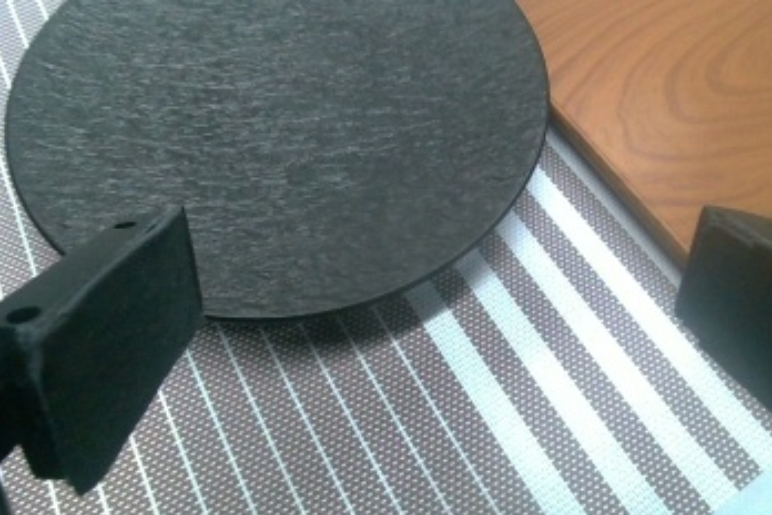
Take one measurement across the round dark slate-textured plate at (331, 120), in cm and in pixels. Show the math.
True size: about 18.8 cm
Edges: (9, 159), (535, 159)
Apparent size = 535 - 9 = 526 px
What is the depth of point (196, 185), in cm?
18.1
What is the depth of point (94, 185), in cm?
17.2
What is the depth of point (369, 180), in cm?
18.1
